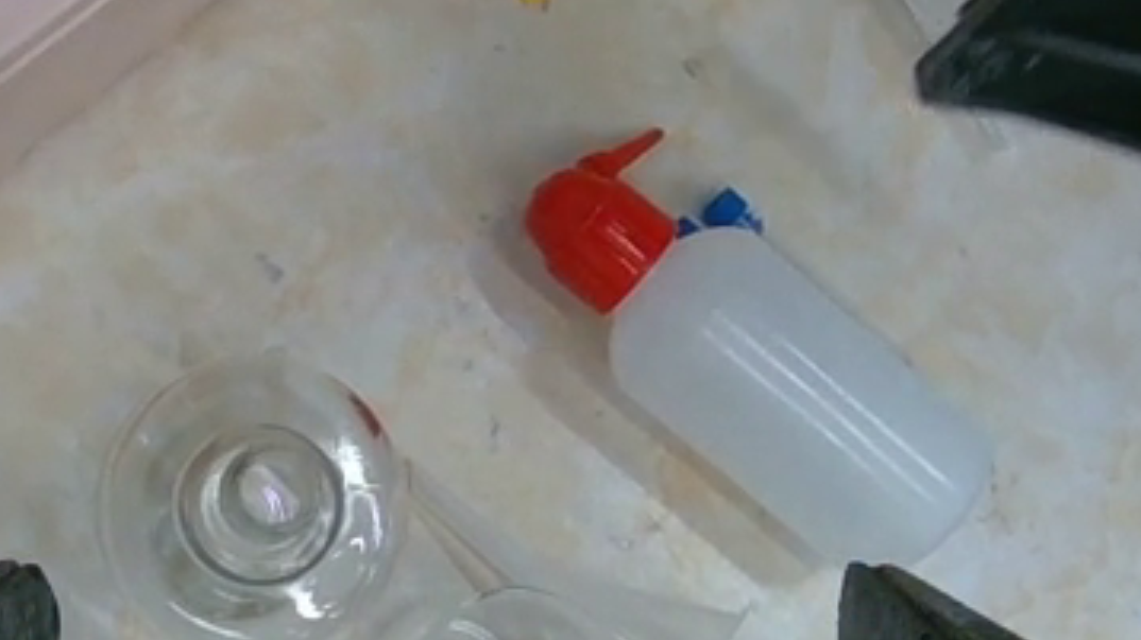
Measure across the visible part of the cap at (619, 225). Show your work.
Real size ≈ 3.7 cm
Endpoints: (583, 161), (645, 272)
Apparent size = √((645 - 583)² + (272 - 161)²) = 127 px
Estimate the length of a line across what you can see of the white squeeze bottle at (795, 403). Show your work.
Real size ≈ 15.0 cm
Endpoints: (549, 178), (941, 537)
Apparent size = √((941 - 549)² + (537 - 178)²) = 532 px
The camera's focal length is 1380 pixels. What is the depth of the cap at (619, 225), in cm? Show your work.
Depth = focal length · real size / apparent size = 1380 · 3.7 / 127 = 40.2 cm
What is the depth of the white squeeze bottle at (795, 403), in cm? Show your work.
Depth = focal length · real size / apparent size = 1380 · 15.0 / 532 = 38.9 cm
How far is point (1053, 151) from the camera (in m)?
0.474
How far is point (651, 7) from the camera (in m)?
0.445
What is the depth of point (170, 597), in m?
0.382
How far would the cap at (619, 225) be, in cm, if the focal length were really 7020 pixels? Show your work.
Depth = focal length · real size / apparent size = 7020 · 3.7 / 127 = 204.5 cm
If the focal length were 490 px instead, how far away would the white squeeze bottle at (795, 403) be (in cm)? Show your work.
Depth = focal length · real size / apparent size = 490 · 15.0 / 532 = 13.8 cm
